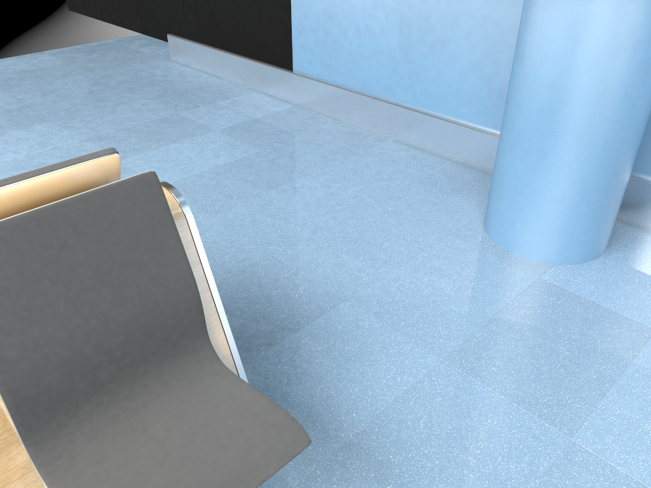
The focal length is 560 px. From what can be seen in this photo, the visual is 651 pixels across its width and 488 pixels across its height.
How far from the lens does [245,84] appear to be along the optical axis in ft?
15.8

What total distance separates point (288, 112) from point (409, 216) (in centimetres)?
174

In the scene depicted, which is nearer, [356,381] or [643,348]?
[356,381]

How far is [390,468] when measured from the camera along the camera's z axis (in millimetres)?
1695

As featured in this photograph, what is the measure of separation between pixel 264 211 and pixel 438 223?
0.92 metres

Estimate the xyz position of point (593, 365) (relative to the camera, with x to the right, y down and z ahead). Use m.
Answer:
(0.98, 0.44, 2.06)

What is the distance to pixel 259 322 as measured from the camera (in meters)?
2.25

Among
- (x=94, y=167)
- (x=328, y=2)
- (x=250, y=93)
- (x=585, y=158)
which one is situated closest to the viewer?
(x=94, y=167)

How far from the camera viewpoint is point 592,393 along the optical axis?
195 cm

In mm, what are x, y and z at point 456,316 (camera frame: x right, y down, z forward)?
(530, 295, 2286)

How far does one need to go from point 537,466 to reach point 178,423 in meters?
1.08

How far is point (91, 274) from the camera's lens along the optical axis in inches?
50.3

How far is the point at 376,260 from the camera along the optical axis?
2627 mm

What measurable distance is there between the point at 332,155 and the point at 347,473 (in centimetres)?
232

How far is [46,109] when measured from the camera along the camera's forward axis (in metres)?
4.34

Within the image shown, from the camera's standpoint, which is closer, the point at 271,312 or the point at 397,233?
the point at 271,312

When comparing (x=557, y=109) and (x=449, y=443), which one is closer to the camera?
(x=449, y=443)

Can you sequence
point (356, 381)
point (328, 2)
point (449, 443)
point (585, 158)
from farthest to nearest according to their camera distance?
point (328, 2) → point (585, 158) → point (356, 381) → point (449, 443)

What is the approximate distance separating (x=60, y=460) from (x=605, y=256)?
7.89 ft

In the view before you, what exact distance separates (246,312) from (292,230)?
0.66 metres

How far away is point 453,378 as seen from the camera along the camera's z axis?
2.00m

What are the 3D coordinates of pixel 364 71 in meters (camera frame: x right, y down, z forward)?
(0.27, -1.18, 3.84)

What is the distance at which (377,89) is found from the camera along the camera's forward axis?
12.5 ft
